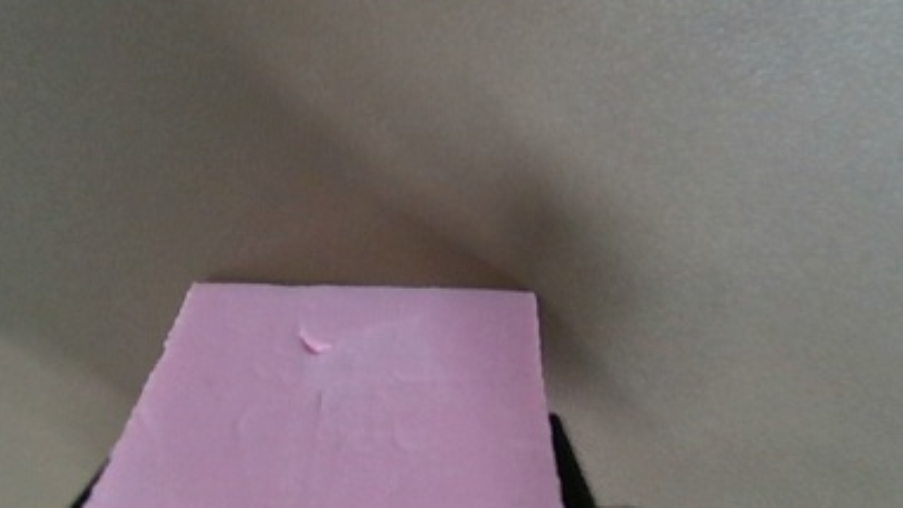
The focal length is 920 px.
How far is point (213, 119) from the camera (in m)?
0.156
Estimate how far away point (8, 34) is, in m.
0.155
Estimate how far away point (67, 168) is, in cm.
16.3
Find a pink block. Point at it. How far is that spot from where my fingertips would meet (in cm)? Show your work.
Where the fingertips would meet: pixel (347, 454), depth ≈ 16.4 cm
Pink block: pixel (325, 502), depth ≈ 11.5 cm
Forward = object depth - fingertip depth = 11.5 - 16.4 = -4.9 cm
Right of the fingertips ≈ 0.0 cm
Down from the fingertips ≈ -1.2 cm
Distance = sqrt(forward^2 + right^2 + down^2) = sqrt((-4.9)^2 + 0.0^2 + (-1.2)^2) = 5.0 cm
